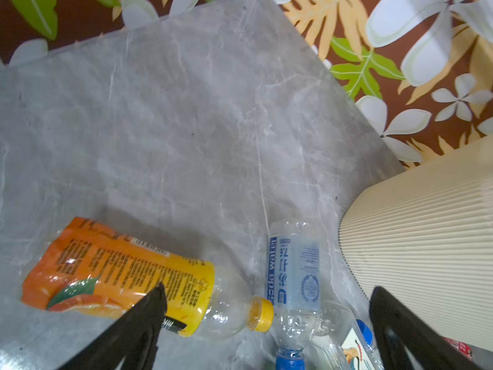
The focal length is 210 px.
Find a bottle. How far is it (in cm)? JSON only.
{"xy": [293, 261], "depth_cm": 24.8}
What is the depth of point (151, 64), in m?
0.286
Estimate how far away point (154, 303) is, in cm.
8.7
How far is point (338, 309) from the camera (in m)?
0.260
